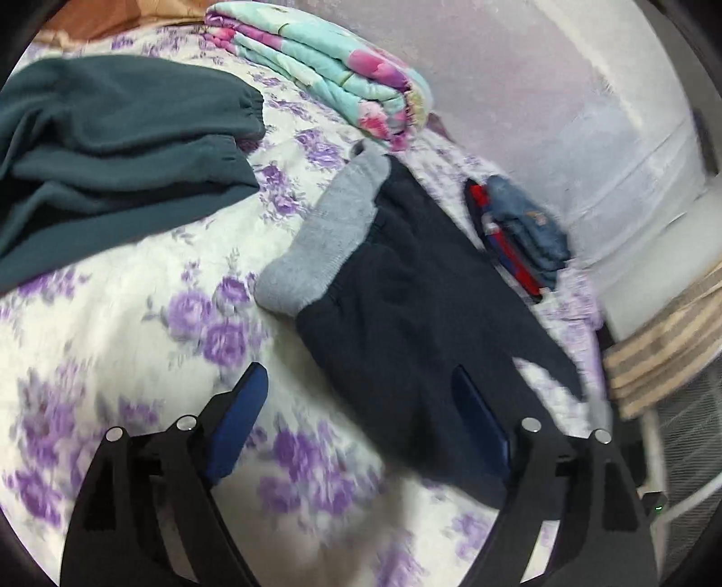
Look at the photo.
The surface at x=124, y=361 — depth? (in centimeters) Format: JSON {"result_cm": 6.9}
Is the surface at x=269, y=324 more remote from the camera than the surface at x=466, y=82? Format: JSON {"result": false}
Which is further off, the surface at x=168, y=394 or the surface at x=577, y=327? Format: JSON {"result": "surface at x=577, y=327"}
